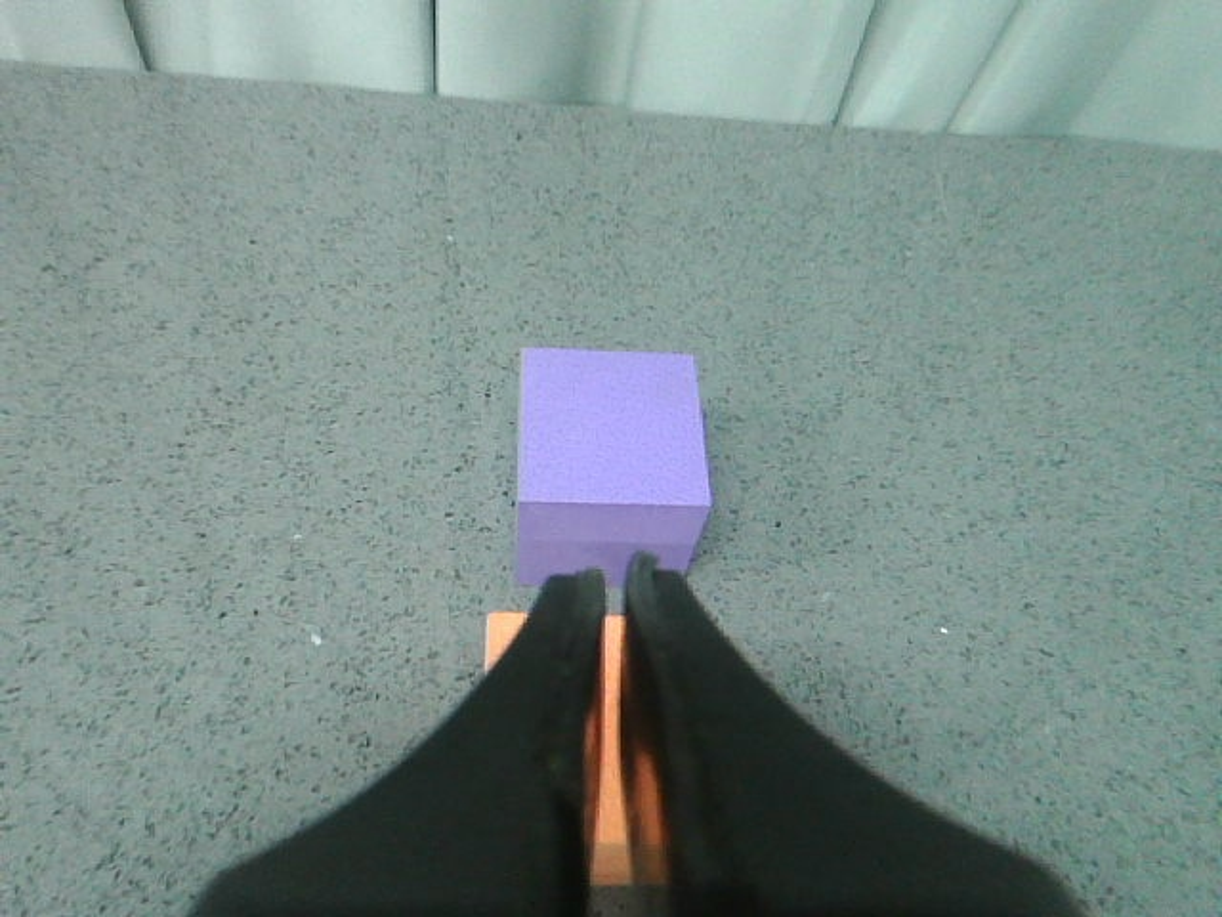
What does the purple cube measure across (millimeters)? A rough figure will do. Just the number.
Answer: 59
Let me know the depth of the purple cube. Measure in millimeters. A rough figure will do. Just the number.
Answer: 293
